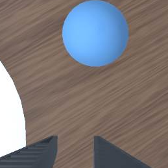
**Question:** Which one's further back, the surface at (1, 107) or the ball at (95, 33)? Reply in plain English.
**Answer:** That would be the surface at (1, 107).

**Question:** In this photo, does the surface at (157, 76) lie less than 290 mm from the point the shot was taken from? (yes/no)
**Answer:** Yes.

**Question:** What's the 3D distance the surface at (86, 73) to the ball at (95, 33)? No need to be exact. Reply in plain English.
**Answer:** 50 mm or so.

**Question:** Where along the depth axis is the surface at (40, 95), counting from the camera? No need to be exact. Reply in plain English.
**Answer:** Roughly 149 mm.

**Question:** distance camera the surface at (13, 114)
No need to be exact. Reply in plain English.
**Answer:** It's roughly 135 mm from the lens.

